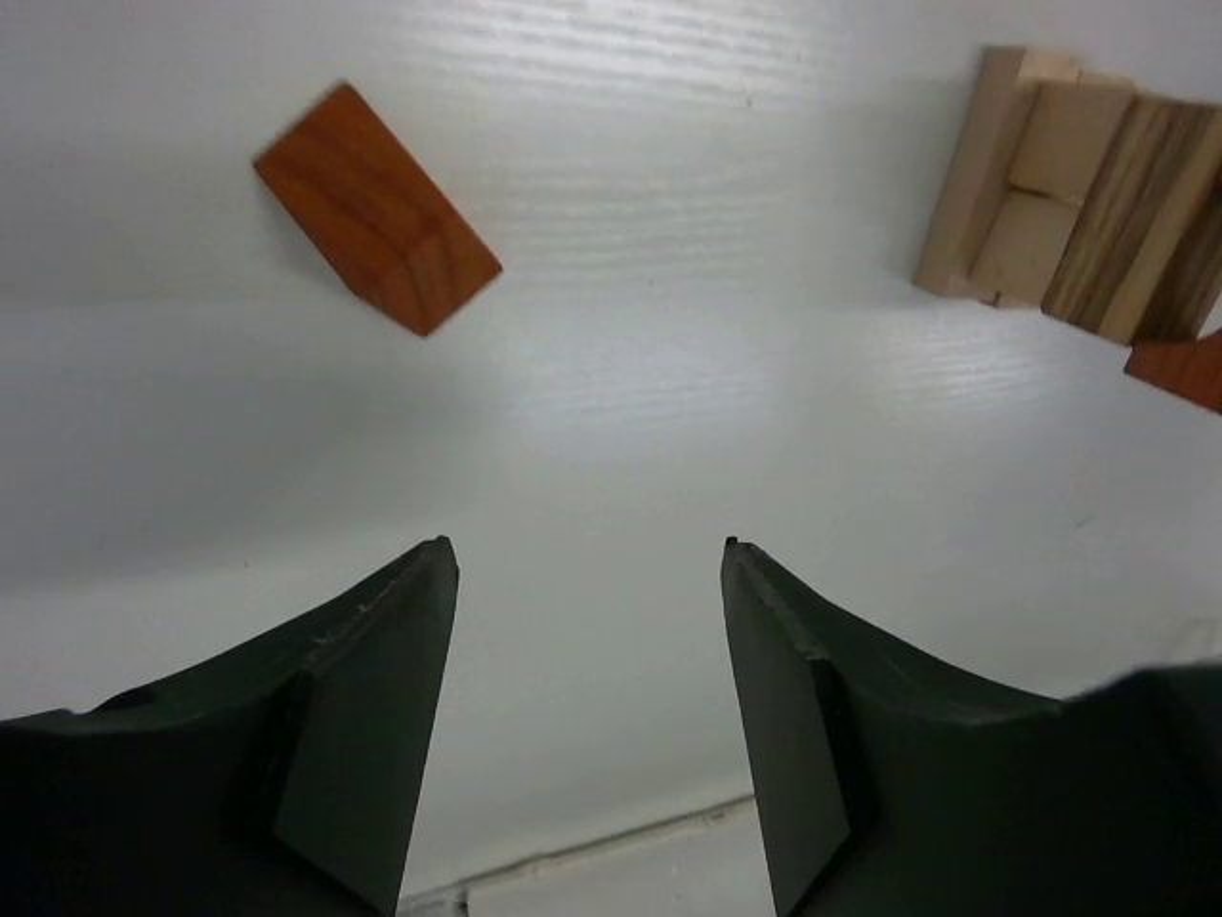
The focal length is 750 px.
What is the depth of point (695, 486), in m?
0.264
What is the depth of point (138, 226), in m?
0.167
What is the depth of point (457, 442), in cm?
22.2
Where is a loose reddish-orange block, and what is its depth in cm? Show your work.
Pixel: (377, 207)
Edges: (325, 257), (425, 174)
Size in pixels = √((425 - 325)² + (257 - 174)²) = 130 px
True size ≈ 2.9 cm
Distance = focal length · true size / size in pixels = 750 · 2.9 / 130 = 16.7 cm
